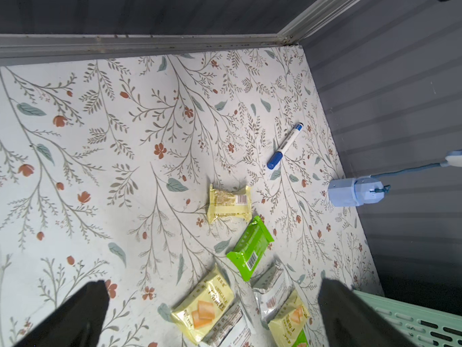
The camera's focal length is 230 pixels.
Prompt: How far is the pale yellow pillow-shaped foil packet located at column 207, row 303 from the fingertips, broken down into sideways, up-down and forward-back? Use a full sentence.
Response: It needs 3 mm to the left, 194 mm down and 122 mm forward.

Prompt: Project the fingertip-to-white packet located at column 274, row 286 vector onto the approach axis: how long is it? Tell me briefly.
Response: Close to 173 mm.

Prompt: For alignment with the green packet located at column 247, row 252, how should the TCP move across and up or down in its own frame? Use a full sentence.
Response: The gripper should go 58 mm to the right and 181 mm down.

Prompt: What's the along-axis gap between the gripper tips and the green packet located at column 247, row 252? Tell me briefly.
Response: Close to 187 mm.

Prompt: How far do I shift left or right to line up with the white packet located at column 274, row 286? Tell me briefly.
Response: Roughly 102 mm to the right.

